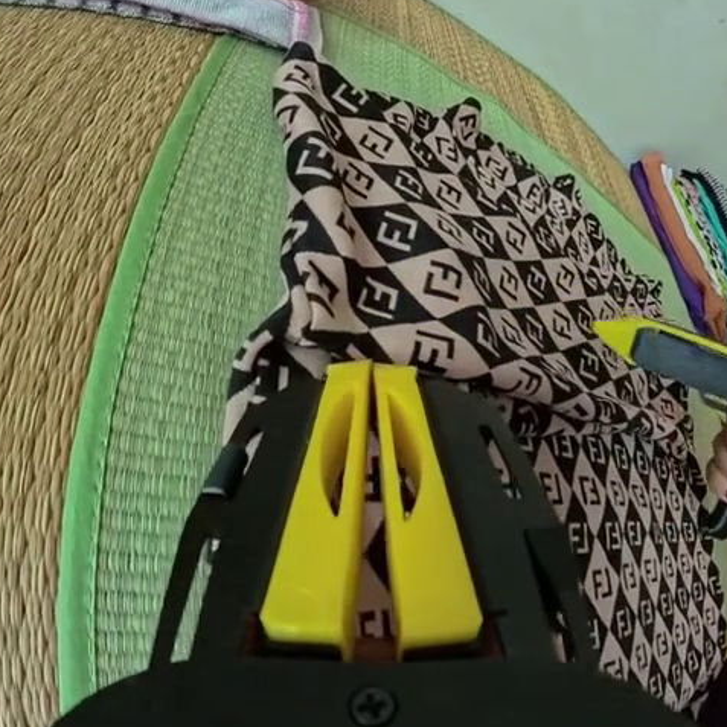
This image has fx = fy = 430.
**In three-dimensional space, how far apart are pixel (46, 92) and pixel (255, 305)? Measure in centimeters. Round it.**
21 centimeters or so.

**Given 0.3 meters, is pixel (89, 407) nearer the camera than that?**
yes

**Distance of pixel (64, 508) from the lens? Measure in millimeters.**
I'd estimate 141 millimeters.

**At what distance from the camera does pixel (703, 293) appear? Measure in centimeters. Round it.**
About 80 centimeters from the camera.

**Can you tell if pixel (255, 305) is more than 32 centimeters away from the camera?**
no

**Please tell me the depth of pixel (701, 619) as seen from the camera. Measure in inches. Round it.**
Estimated at 14 inches.

